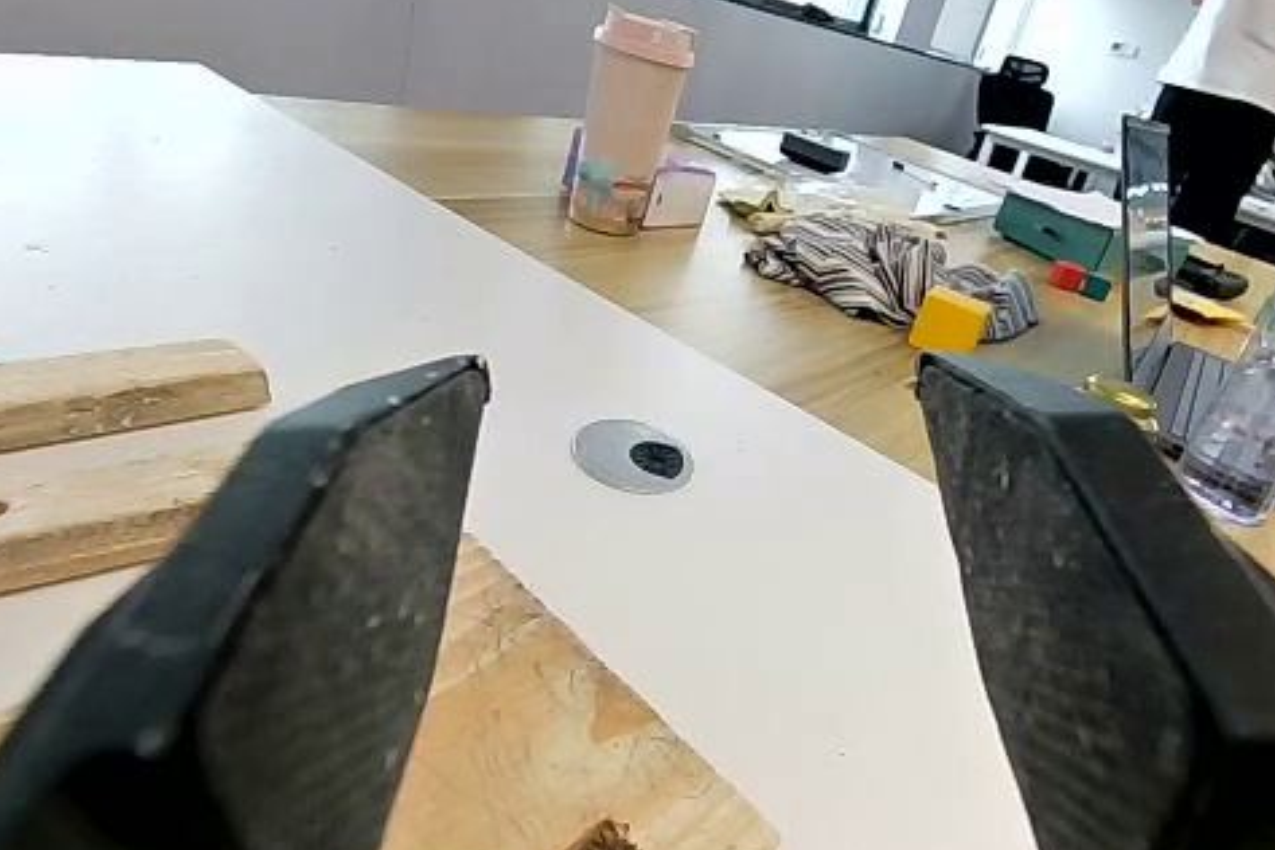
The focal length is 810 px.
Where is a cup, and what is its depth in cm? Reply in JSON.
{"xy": [646, 57], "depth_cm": 67.7}
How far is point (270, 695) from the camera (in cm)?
6.0
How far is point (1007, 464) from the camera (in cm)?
7.6
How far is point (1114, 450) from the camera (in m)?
0.068
